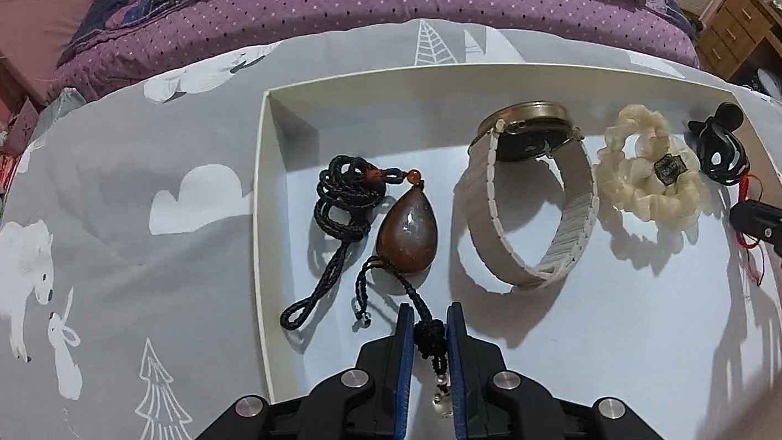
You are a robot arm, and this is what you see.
Sweeping the brown teardrop pendant closer to the cream scrunchie: fingers go on which side of the brown teardrop pendant, right or left, in the camera view?
left
If a text caption were centered exactly between the cream scrunchie and the brown teardrop pendant, on which side of the caption would the brown teardrop pendant be: right or left?
left
Suppose the white tray seen at (661, 323) gets bumped rightward in the photo. Does that move it toward the centre?
no
Photographed from the same distance, which would take up more pixels in the image, the brown teardrop pendant or the watch?
the watch
To get the watch more centred, should the arm rotate the camera a bit left?
no
Discarding the one that sits lower in the picture, which of the brown teardrop pendant or the watch is kept?
the watch
